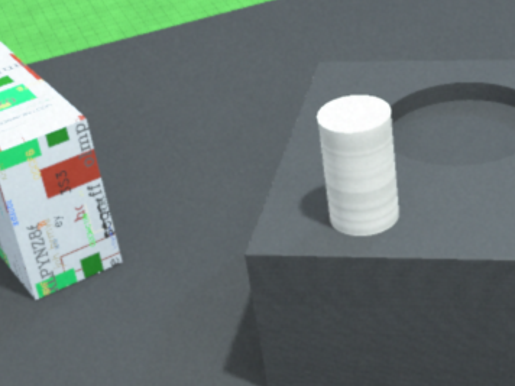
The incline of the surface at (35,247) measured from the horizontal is 90°.
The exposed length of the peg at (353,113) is 3 cm.
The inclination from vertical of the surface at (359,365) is 0°.
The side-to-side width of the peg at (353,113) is 2 cm.
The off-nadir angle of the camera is 58°.
